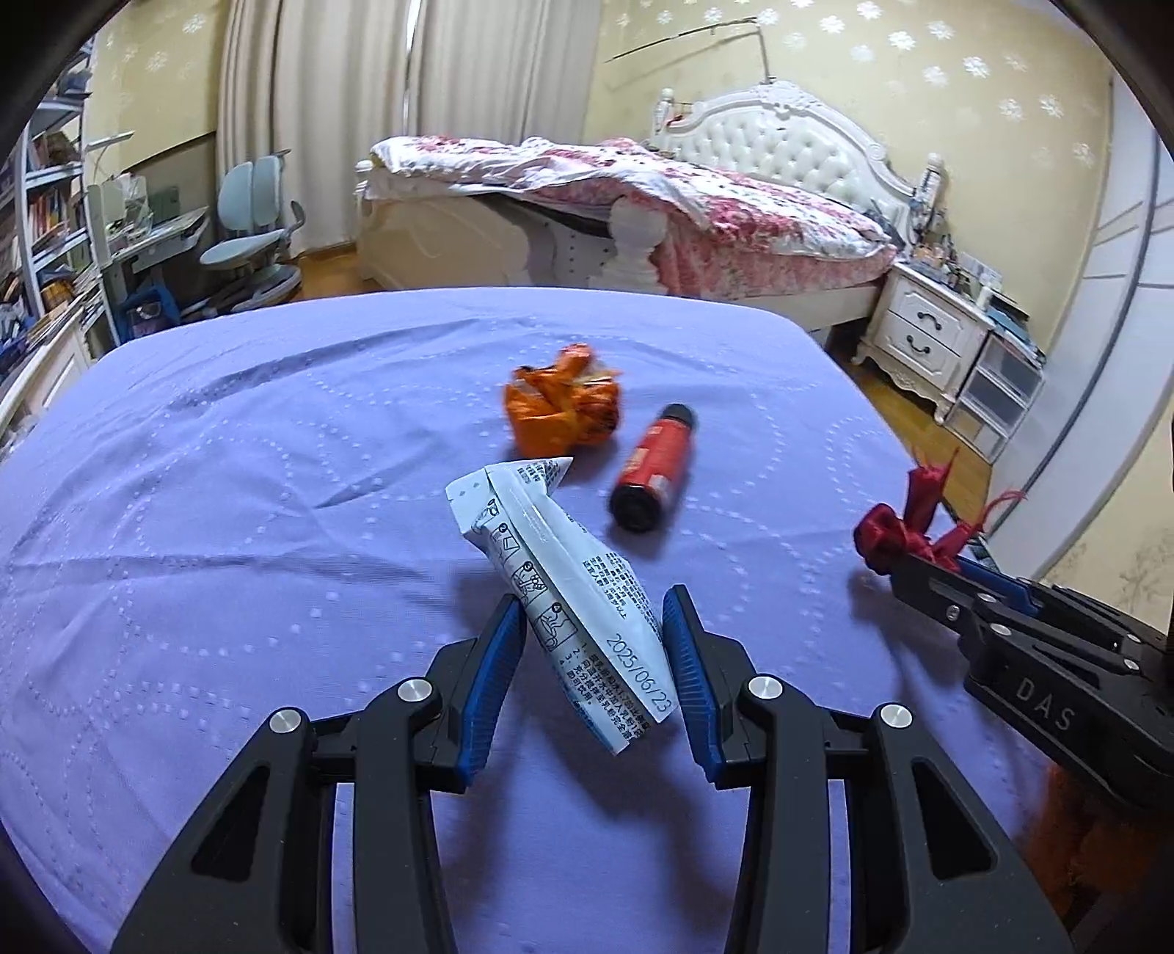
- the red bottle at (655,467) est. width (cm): 2
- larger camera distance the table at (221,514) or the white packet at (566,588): table
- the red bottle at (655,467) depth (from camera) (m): 0.17
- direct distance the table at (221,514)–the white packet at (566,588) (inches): 7
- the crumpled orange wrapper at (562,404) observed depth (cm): 19
